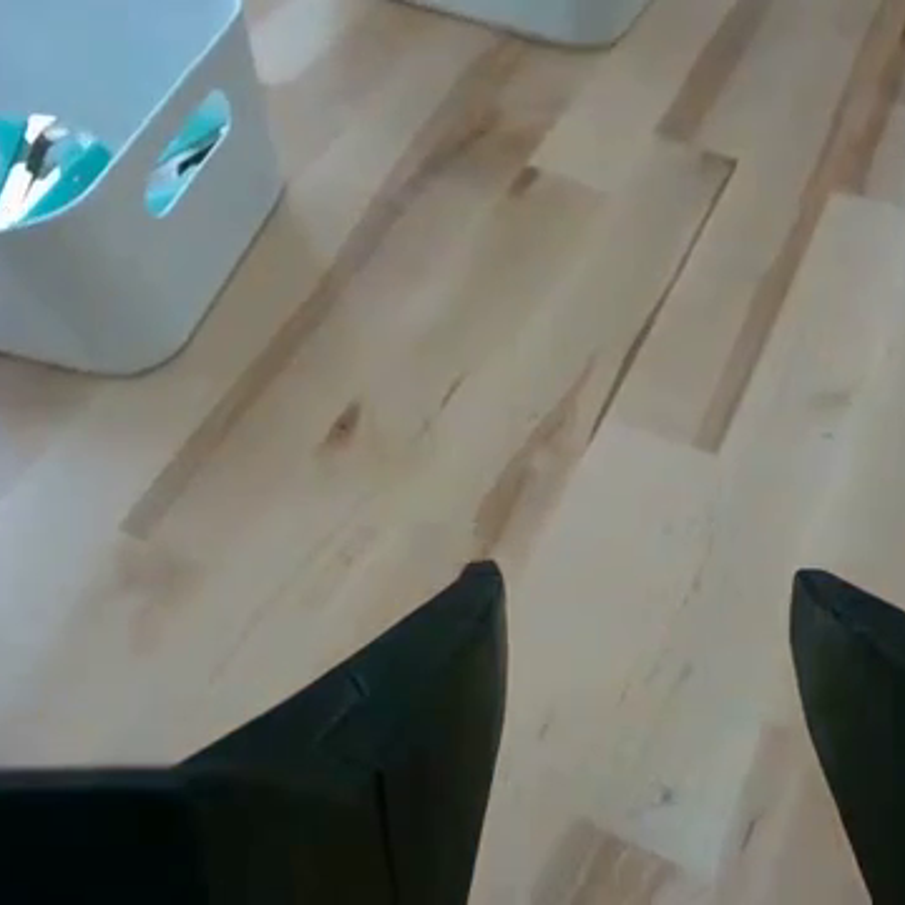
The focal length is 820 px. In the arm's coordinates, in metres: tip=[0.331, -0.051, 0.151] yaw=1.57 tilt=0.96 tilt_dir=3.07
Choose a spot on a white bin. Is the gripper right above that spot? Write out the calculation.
White bin: at (6, 164)
Spot straight below the gripper: (568, 822)
Error right in the image ≈ -0.237 m
Error up in the image ≈ 0.245 m
Image right, in the arm's axes = (cos(yaw), sin(yaw)) = (cos(1.57), sin(1.57)) = (0.001, 1.000)
Image up, in the arm's axes = (-sin(yaw), cos(yaw)) = (-1.000, 0.001)
Move = error right · image right + error up · image up = -0.237 · (0.001, 1.000) + 0.245 · (-1.000, 0.001) = (-0.245, -0.237) m
Target = tip + move = (0.331, -0.051) + (-0.245, -0.237) = (0.086, -0.288) m
Distance to move = √((-0.245)² + (-0.237)²) = 0.341 m
Lined up (within 0.02 m)? 0.341 ≥ 0.02, so no
